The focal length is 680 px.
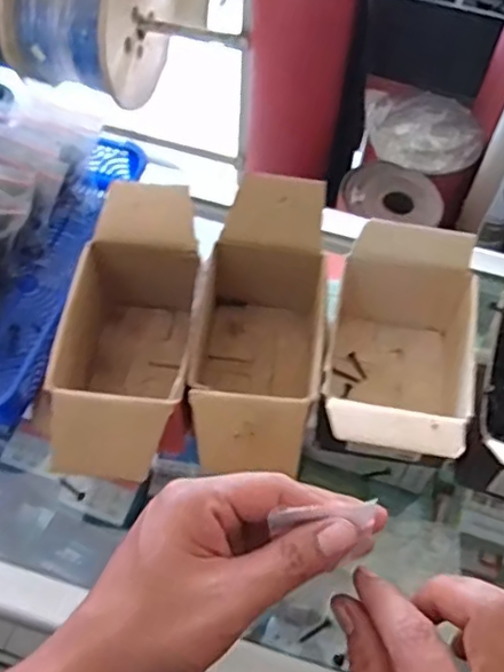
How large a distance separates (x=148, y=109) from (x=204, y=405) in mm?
1673

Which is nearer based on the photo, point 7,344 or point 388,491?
point 7,344

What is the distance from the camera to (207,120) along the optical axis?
2.102 m

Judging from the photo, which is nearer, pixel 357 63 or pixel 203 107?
pixel 357 63

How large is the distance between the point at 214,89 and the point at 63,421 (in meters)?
1.968

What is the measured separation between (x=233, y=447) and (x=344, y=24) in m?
1.133

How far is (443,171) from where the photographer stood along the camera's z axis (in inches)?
56.14

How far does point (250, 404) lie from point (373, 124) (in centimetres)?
123.6

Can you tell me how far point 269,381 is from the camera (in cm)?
50.9

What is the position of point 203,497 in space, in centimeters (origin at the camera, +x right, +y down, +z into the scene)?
(-2.2, 7.3, 30.9)

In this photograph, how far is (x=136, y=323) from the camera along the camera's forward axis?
53.1cm

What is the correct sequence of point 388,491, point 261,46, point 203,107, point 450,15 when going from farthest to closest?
1. point 203,107
2. point 450,15
3. point 261,46
4. point 388,491

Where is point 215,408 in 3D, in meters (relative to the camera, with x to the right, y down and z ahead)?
(-0.022, 0.045, 0.420)

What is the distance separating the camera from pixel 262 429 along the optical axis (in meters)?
0.420

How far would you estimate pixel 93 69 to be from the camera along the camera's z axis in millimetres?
1448

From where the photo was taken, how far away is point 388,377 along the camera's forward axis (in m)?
0.514

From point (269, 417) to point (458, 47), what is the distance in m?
1.442

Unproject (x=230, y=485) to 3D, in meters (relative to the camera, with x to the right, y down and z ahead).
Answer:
(-0.010, 0.069, 0.313)

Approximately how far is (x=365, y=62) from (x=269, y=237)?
3.508ft

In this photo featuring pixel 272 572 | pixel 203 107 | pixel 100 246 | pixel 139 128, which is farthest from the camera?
pixel 203 107

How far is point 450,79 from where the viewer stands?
5.362ft

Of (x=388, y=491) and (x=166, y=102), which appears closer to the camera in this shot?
(x=388, y=491)

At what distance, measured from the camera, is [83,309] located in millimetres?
482
